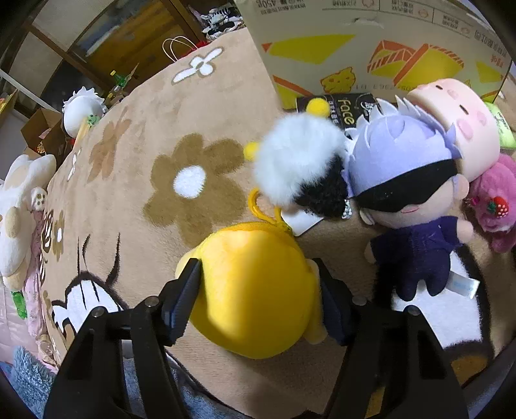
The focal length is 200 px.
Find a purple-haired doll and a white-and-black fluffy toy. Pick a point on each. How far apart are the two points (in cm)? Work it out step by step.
Purple-haired doll: at (403, 180), depth ≈ 7.3 cm
White-and-black fluffy toy: at (300, 164), depth ≈ 9.5 cm
Offset in the image plane ≈ 4.7 cm
Depth offset = 9.5 - 7.3 = 2.2 cm
Total distance = sqrt(offset in the image plane^2 + depth offset^2) = sqrt(4.7^2 + 2.2^2) = 5.2 cm
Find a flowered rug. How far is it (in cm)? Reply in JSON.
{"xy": [135, 180], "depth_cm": 20.2}
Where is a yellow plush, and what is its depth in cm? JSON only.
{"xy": [255, 290], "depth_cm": 9.0}
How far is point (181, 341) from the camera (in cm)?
13.7
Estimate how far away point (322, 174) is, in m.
0.095
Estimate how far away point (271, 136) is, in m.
0.104
